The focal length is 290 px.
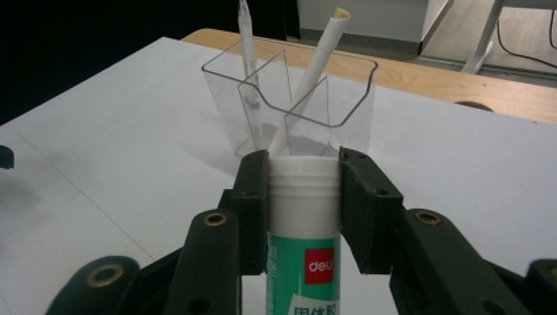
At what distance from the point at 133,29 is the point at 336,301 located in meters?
1.10

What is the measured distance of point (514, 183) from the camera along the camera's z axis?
0.23 m

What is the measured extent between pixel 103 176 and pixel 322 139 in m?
0.25

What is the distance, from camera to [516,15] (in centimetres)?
166.7

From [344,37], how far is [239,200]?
1837mm

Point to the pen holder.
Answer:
[290,106]

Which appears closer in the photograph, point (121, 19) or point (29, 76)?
point (29, 76)

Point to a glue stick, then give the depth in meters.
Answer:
[302, 230], 0.088 meters

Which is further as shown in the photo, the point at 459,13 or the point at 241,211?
the point at 459,13

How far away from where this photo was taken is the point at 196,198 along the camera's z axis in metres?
0.27

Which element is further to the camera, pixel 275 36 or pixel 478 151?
pixel 275 36

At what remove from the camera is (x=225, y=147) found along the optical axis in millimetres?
313

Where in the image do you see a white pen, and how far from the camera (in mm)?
(246,59), 254 mm

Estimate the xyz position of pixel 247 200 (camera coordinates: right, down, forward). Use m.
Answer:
(-0.008, 0.011, 0.072)

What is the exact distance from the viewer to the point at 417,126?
0.952 feet

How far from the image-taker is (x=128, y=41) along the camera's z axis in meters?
0.94

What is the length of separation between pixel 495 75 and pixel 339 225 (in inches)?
64.62

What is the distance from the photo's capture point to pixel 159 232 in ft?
0.81

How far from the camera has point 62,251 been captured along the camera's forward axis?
9.89 inches

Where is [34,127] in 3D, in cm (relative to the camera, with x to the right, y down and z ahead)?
(-34.4, -4.1, 40.1)
